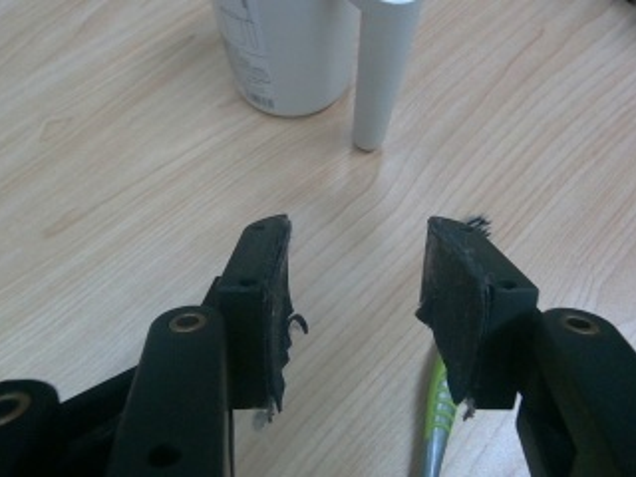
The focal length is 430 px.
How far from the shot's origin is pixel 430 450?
17.3 cm

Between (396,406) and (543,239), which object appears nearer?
(396,406)

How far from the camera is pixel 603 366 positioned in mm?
61

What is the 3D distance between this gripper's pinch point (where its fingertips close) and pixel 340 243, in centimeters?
10.6

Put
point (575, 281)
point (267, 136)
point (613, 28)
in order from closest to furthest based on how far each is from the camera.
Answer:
point (575, 281)
point (267, 136)
point (613, 28)

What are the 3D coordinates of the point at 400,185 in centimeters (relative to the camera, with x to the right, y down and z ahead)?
(4.4, -2.8, 23.2)

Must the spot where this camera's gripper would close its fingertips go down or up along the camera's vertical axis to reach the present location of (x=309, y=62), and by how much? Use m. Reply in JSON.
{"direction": "up", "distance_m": 0.094}

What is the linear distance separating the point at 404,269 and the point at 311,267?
4.6 centimetres

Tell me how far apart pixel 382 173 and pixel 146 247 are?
13.0 centimetres

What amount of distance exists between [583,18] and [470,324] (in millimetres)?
295

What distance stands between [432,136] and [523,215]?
66 mm

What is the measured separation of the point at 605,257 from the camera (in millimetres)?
215

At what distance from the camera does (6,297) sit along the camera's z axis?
0.687 feet

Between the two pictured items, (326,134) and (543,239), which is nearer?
(543,239)

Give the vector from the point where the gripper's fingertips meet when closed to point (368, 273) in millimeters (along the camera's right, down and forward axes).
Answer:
(15, 10, 99)

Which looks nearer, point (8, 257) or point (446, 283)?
point (446, 283)

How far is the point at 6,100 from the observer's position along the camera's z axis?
25.8 cm

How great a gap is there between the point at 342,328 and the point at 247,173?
0.10m

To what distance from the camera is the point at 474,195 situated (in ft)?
0.75

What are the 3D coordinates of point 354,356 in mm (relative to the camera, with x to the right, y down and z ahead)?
(17, 54, 196)

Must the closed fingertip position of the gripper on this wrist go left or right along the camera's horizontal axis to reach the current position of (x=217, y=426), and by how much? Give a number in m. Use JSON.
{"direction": "left", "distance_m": 0.022}

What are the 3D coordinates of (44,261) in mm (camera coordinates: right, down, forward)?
(-138, 12, 217)

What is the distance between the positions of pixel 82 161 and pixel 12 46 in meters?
0.11

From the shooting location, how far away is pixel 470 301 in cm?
8.2

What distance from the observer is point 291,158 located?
0.786 ft

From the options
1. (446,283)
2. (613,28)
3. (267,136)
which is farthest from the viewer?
(613,28)

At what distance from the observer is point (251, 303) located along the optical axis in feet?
0.25
